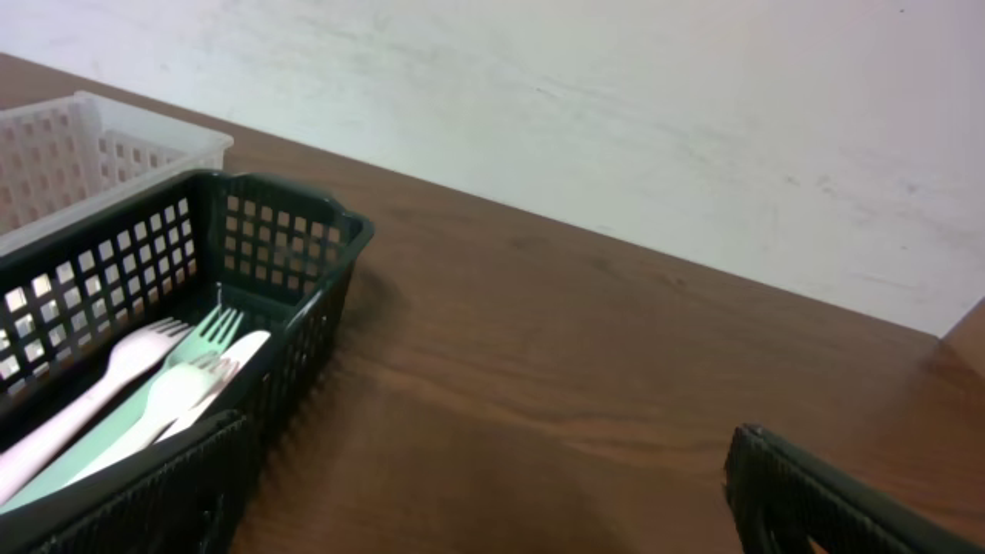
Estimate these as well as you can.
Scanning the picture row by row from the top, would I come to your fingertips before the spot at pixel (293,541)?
Yes

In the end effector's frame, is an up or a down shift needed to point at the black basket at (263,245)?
Down

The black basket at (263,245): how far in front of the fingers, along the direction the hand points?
24.7 centimeters

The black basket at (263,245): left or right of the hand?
Left

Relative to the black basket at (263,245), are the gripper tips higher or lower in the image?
Lower

